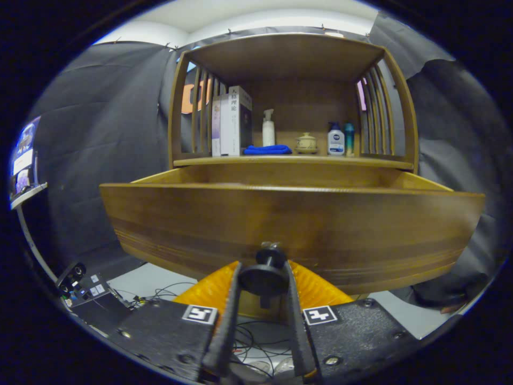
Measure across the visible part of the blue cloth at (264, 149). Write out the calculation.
Real span ≈ 14.6 cm
Edge pixels: (243, 150), (290, 149)
Span in the image = sqrt((290 - 243)^2 + (150 - 149)^2) = 47 px
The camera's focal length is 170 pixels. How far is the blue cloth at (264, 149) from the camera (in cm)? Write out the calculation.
Distance = focal length * real span / span in the image = 170 * 14.6 / 47 = 52.8 cm
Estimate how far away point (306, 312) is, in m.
0.06
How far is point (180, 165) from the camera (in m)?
0.37
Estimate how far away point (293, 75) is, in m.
0.51
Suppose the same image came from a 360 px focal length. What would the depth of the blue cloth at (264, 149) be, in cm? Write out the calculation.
Distance = focal length * real span / span in the image = 360 * 14.6 / 47 = 111.8 cm
